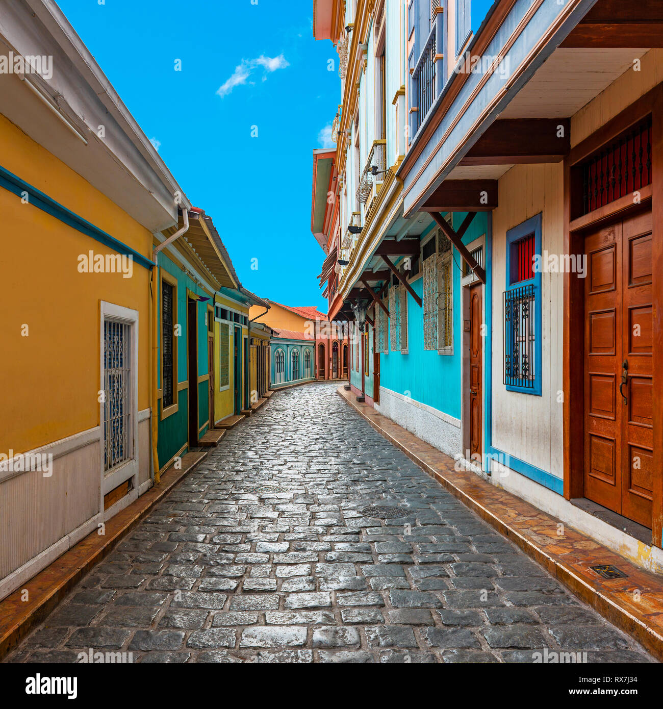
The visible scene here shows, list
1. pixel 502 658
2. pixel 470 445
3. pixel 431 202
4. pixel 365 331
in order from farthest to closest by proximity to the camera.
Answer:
1. pixel 365 331
2. pixel 470 445
3. pixel 431 202
4. pixel 502 658

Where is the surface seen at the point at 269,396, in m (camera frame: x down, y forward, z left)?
(1.90, 23.22, 2.86)

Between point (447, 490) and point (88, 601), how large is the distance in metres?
4.21

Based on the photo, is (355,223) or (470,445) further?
(355,223)

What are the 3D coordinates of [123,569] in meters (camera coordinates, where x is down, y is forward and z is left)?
(1.66, 3.92, 1.61)

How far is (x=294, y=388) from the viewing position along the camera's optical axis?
31172 mm

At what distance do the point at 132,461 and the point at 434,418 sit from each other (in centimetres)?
520

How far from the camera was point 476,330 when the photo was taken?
23.3 ft

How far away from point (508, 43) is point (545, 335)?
2.69 m

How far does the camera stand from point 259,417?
15281mm

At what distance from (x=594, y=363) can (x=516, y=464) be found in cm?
169

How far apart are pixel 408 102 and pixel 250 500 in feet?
18.7

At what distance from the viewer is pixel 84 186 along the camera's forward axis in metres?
4.49

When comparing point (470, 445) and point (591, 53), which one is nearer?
point (591, 53)

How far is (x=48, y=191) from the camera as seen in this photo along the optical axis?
3811mm

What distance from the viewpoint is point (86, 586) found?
11.9 feet

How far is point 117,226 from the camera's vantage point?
531 cm

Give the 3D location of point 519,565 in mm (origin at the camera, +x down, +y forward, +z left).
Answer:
(1623, 3891, -1443)

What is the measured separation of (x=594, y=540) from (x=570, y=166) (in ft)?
10.3

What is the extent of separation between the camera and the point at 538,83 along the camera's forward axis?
3822 millimetres

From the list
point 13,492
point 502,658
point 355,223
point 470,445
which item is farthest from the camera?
point 355,223

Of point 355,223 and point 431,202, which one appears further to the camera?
point 355,223

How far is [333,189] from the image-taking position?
21.2 metres
